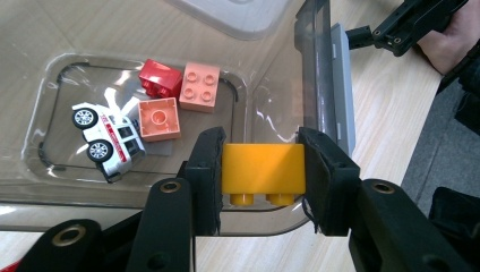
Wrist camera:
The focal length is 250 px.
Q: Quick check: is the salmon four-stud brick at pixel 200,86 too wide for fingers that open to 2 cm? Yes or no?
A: yes
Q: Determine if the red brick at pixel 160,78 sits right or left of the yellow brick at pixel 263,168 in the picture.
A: left
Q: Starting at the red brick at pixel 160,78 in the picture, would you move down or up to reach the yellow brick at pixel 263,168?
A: down
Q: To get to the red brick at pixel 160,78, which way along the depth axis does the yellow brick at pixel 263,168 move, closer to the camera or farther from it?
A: farther
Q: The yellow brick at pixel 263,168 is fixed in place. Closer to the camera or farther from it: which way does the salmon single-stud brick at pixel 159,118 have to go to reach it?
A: closer
